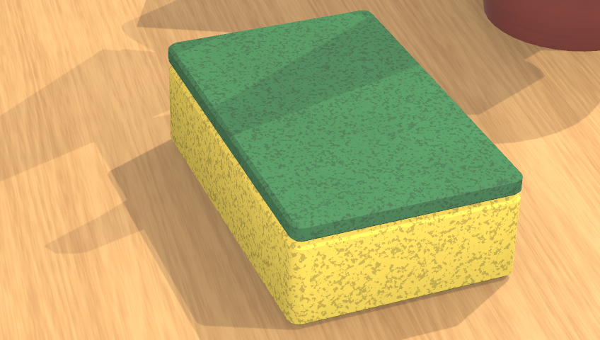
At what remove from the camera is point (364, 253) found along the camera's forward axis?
0.454m

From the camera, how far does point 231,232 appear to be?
1.634 ft

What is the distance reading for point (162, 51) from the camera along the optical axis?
590mm

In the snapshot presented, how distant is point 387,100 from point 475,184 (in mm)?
49

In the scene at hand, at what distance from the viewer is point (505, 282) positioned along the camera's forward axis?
0.480m

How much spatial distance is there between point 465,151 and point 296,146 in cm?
4.8

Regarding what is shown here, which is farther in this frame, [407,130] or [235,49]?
[235,49]

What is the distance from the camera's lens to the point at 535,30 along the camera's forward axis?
0.595 meters

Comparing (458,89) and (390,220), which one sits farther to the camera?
(458,89)

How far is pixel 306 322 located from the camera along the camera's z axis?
1.507ft

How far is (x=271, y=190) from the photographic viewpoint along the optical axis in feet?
1.491

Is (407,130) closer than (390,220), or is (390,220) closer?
(390,220)

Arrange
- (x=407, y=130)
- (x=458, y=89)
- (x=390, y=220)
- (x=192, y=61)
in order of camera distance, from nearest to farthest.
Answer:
(x=390, y=220) < (x=407, y=130) < (x=192, y=61) < (x=458, y=89)

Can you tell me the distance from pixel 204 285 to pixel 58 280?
42mm

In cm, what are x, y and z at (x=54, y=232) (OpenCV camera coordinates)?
(-7.3, 1.9, 49.6)

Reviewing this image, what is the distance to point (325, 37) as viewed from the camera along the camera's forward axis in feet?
1.732

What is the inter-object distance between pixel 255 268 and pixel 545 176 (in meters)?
0.106

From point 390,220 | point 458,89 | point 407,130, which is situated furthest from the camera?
point 458,89

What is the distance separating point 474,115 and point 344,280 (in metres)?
0.121

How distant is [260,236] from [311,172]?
24 millimetres

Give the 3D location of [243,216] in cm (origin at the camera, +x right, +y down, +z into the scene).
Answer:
(-1.6, 1.3, 48.0)

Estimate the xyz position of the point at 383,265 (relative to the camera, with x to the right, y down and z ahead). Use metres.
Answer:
(0.023, 0.026, 0.459)

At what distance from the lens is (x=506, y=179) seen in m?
0.461
